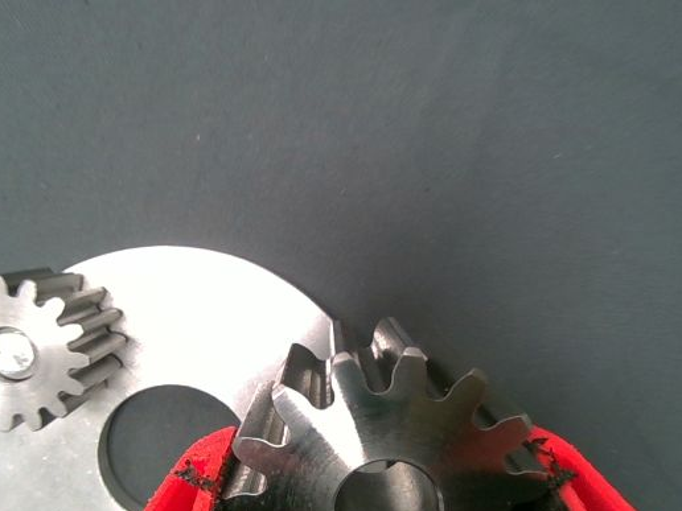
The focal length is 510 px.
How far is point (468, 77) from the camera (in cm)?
15.6
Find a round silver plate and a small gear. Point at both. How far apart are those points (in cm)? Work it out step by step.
Round silver plate: pixel (210, 322), depth: about 15.6 cm
Small gear: pixel (28, 340), depth: about 12.9 cm
Difference across the image: about 4.1 cm
Depth difference = 15.6 - 12.9 = 2.7 cm
Total distance = sqrt(difference across the image^2 + depth difference^2) = sqrt(4.1^2 + 2.7^2) = 4.9 cm
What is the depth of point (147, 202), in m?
0.157
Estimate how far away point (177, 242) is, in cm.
15.8
